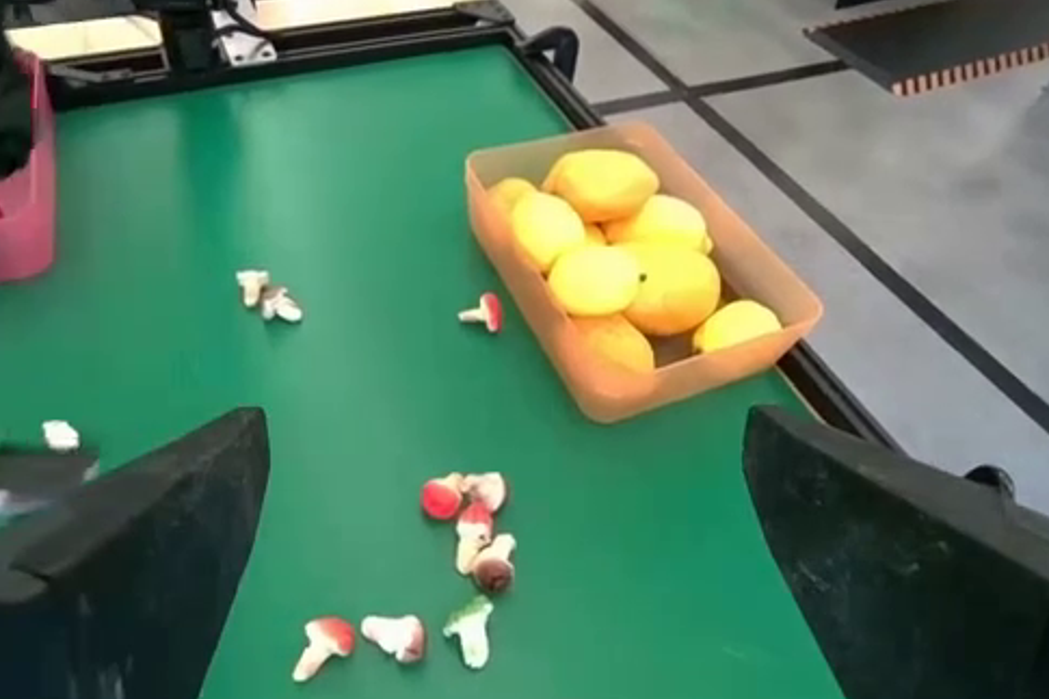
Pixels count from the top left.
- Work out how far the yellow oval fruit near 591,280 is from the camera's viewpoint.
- 48.4 centimeters.
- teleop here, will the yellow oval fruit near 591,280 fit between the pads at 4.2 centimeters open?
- No.
